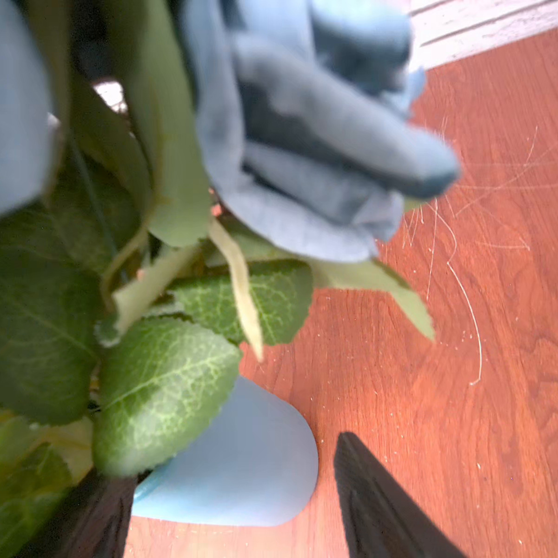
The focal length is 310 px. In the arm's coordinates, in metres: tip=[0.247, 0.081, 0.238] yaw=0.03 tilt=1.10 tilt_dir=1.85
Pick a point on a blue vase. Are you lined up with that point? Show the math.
Blue vase: at (241, 479)
Spot straight below the gripper: (347, 474)
Error right in the image ≈ -0.045 m
Error up in the image ≈ -0.005 m
Image right, in the arm's axes = (cos(yaw), sin(yaw)) = (cos(0.03), sin(0.03)) = (1.000, 0.030)
Image up, in the arm's axes = (-sin(yaw), cos(yaw)) = (-0.030, 1.000)
Move = error right × image right + error up × image up = -0.045 × (1.000, 0.030) + (-0.005) × (-0.030, 1.000) = (-0.045, -0.006) m
Target = tip + move = (0.247, 0.081) + (-0.045, -0.006) = (0.202, 0.075) m
Distance to move = √((-0.045)² + (-0.006)²) = 0.045 m
Lined up (within 0.02 m)? 0.045 ≥ 0.02, so no
